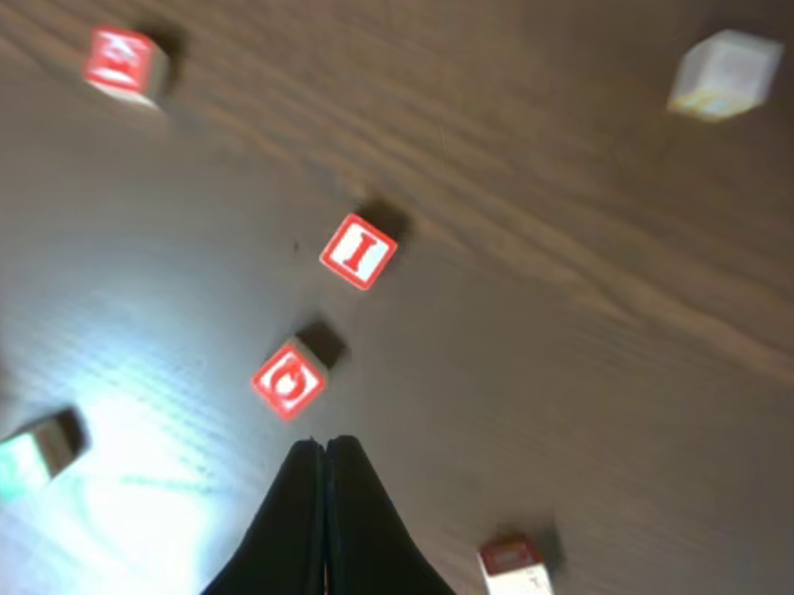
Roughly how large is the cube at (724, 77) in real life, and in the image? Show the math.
Actual size ≈ 4.4 cm
Edge pixels: (712, 120), (738, 34)
Size in the image = √((738 - 712)² + (120 - 34)²) = 90 px
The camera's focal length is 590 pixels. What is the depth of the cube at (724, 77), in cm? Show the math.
Distance from the camera = focal length × actual size / size in the image = 590 × 4.4 / 90 = 28.8 cm
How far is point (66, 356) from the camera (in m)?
0.346
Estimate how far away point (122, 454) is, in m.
0.346
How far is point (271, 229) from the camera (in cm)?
33.7
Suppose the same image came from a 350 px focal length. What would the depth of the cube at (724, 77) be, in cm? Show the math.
Distance from the camera = focal length × actual size / size in the image = 350 × 4.4 / 90 = 17.1 cm
